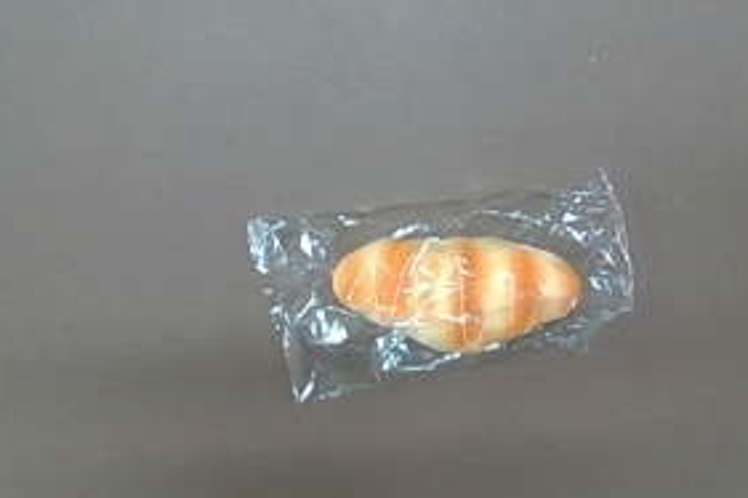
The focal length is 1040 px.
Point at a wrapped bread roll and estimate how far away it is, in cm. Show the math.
Pixel: (451, 286)
Endpoints: (336, 295), (578, 295)
Size in the image = 578 - 336 = 242 px
Actual size ≈ 13.2 cm
Distance = focal length · actual size / size in the image = 1040 · 13.2 / 242 = 56.7 cm
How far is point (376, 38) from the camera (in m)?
0.555
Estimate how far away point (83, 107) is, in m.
0.559
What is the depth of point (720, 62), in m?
0.556
